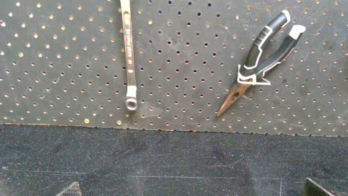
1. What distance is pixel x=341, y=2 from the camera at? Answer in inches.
Approx. 11.7 in.
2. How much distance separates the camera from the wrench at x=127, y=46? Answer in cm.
Approx. 32.3 cm.
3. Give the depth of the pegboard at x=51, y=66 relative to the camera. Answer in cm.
Approx. 34.7 cm.
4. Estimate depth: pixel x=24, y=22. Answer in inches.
Approx. 12.7 in.
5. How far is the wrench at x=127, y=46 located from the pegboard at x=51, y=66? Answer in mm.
Approx. 120 mm.
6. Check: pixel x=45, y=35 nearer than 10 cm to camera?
No.
